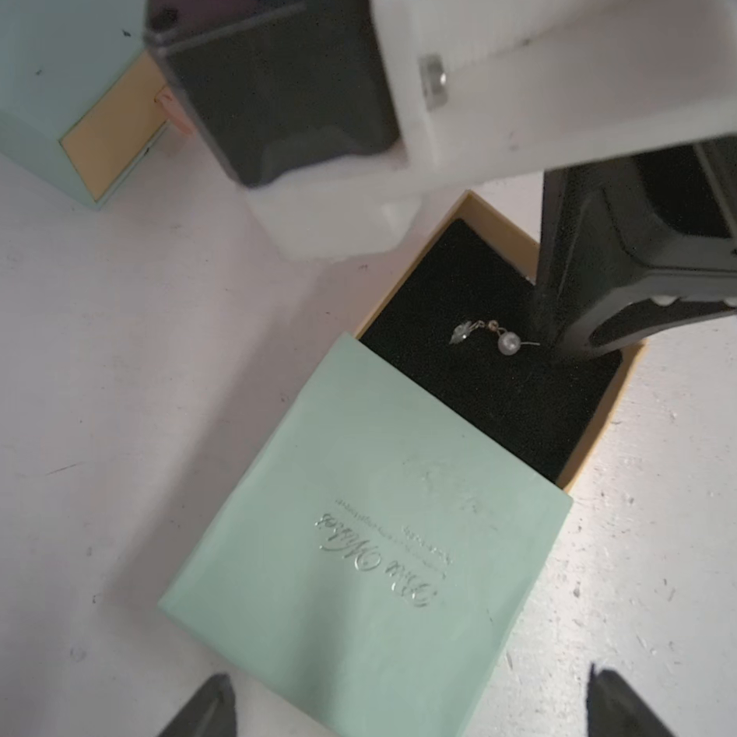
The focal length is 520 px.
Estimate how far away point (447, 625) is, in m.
0.151
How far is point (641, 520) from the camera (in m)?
0.208
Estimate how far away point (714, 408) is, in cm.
22.6
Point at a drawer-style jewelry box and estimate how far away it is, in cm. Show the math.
Position in the image: (373, 577)
Edges: (299, 393), (545, 558)
Apparent size = √((545 − 299)² + (558 − 393)²) = 296 px
Real size ≈ 8.9 cm
Depth = focal length × real size ÷ apparent size = 520 × 8.9 ÷ 296 = 15.6 cm
